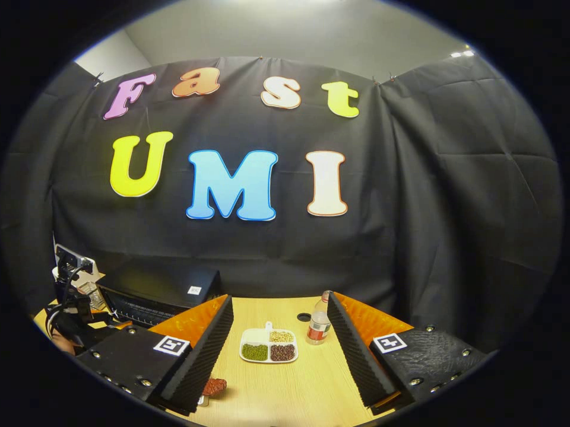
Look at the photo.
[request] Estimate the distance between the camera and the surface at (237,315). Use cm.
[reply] 53.2 centimeters
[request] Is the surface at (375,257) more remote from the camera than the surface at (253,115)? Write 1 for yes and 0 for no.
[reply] 1
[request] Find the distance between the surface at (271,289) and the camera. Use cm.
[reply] 66.6 centimeters
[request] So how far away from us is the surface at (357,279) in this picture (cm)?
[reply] 72.8 centimeters
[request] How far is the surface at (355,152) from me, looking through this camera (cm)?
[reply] 71.0 centimeters
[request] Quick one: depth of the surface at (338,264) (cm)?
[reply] 70.9 centimeters
